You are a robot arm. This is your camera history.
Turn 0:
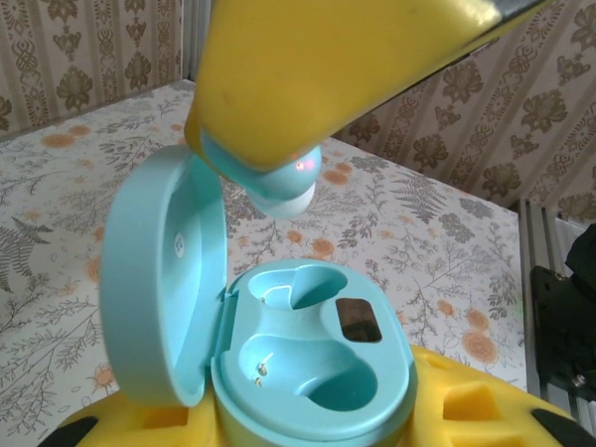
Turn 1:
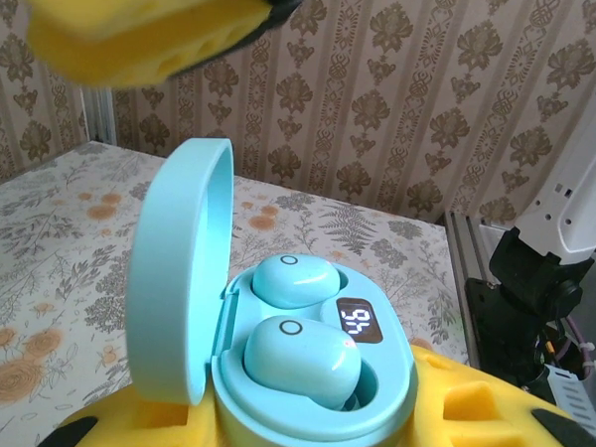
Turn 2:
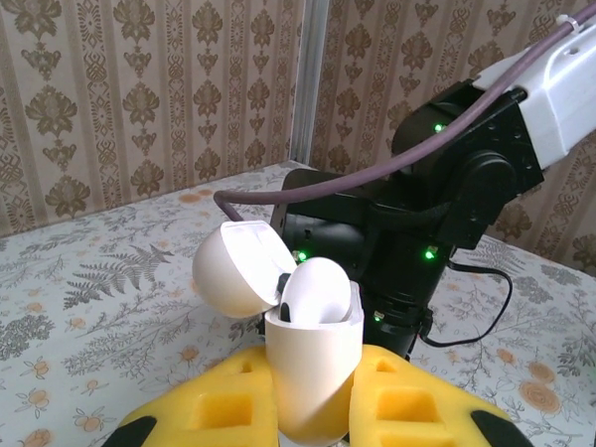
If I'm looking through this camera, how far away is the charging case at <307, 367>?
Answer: about 2.9 inches
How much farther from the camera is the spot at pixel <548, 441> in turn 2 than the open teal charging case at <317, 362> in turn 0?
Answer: 10.9 inches
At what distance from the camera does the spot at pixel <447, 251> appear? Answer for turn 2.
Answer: about 9.9 inches
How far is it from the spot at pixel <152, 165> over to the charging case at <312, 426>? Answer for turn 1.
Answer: about 28.9 inches
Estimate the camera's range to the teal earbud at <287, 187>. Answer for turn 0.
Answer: about 2.5 inches
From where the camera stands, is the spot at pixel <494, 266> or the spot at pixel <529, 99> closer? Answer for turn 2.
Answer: the spot at pixel <529, 99>
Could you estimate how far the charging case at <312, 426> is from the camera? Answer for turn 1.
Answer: about 2.3 inches
